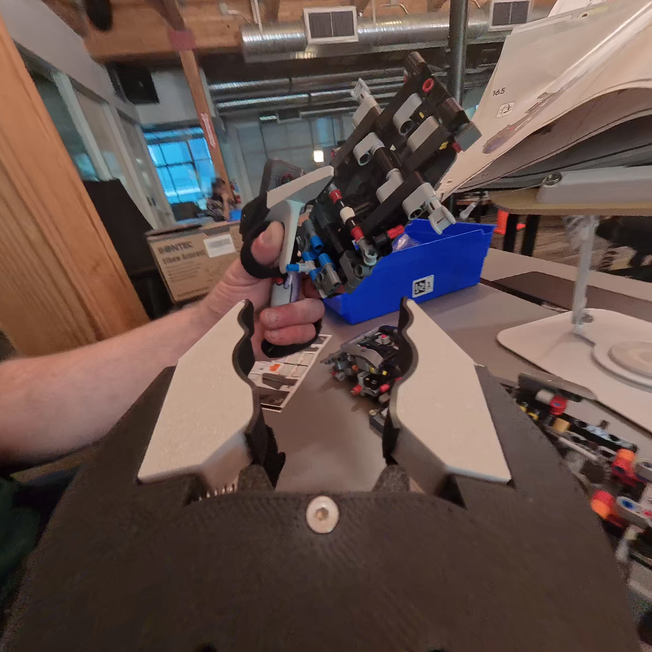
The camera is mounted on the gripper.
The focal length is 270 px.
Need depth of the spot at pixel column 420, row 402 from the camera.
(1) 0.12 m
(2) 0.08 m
2
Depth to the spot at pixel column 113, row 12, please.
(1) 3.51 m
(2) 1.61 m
1
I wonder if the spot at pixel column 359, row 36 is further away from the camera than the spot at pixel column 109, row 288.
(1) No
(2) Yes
2
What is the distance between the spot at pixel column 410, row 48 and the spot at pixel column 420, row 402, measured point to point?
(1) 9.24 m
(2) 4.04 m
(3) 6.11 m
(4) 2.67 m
3
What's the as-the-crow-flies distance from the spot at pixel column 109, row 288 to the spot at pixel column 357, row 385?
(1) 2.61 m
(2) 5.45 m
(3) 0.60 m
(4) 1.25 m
3
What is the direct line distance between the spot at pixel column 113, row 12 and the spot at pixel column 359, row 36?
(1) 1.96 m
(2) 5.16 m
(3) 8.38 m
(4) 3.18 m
4
